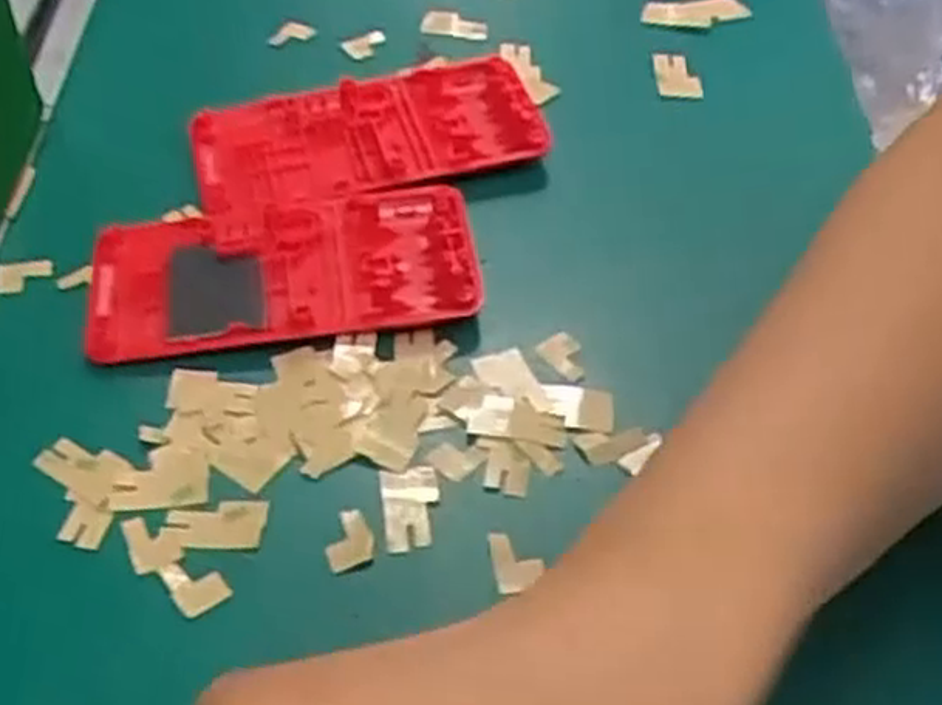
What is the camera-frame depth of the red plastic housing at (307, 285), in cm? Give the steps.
Edges: (86, 302), (477, 252)
Actual size across the view ≈ 12.6 cm
Apparent size = sqrt((477 - 86)^2 + (302 - 252)^2) = 394 px
Focal length ≈ 1140 px
Distance from the camera = focal length * actual size / apparent size = 1140 * 12.6 / 394 = 36.5 cm
